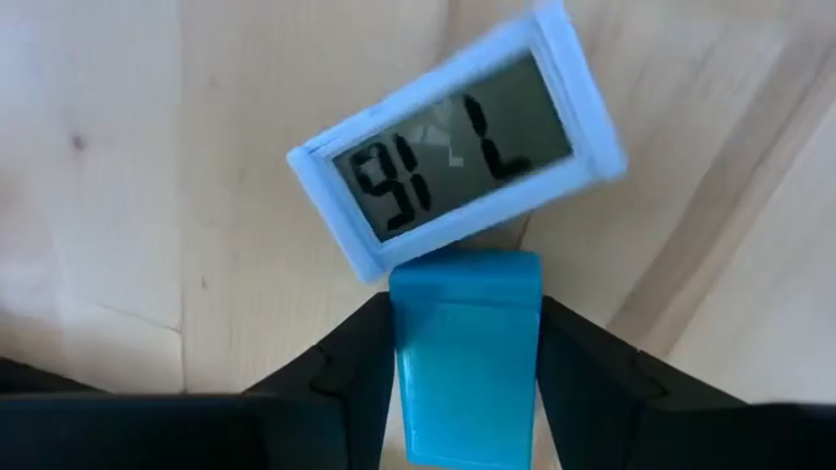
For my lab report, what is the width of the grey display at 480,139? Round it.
0.02 meters
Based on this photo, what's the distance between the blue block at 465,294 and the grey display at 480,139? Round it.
0.03 meters
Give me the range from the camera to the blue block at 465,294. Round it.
0.09 meters
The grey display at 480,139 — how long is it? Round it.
0.04 meters
